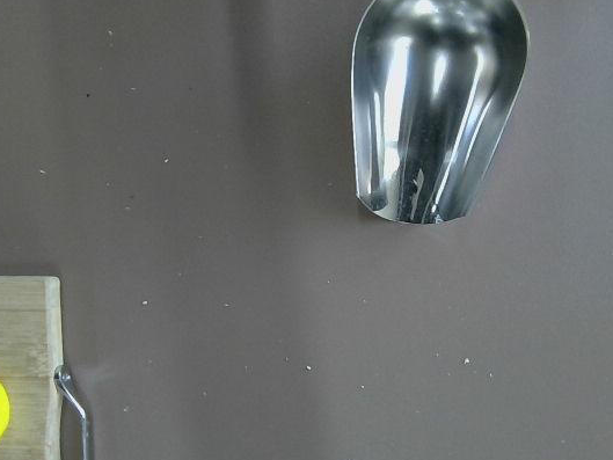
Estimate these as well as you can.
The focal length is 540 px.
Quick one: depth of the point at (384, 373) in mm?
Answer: The camera is separated from the point at (384, 373) by 350 mm.
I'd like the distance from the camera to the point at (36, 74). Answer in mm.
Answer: Relative to the camera, the point at (36, 74) sits at a depth of 361 mm.
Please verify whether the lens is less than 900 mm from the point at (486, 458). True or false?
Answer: true
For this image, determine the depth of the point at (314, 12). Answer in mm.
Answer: The estimated depth of the point at (314, 12) from the camera is 341 mm.
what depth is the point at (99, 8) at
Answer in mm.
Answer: Relative to the camera, the point at (99, 8) sits at a depth of 355 mm.
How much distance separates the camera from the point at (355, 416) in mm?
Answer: In this image, the depth of the point at (355, 416) is roughly 354 mm.
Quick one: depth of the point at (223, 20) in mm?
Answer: Relative to the camera, the point at (223, 20) sits at a depth of 347 mm.
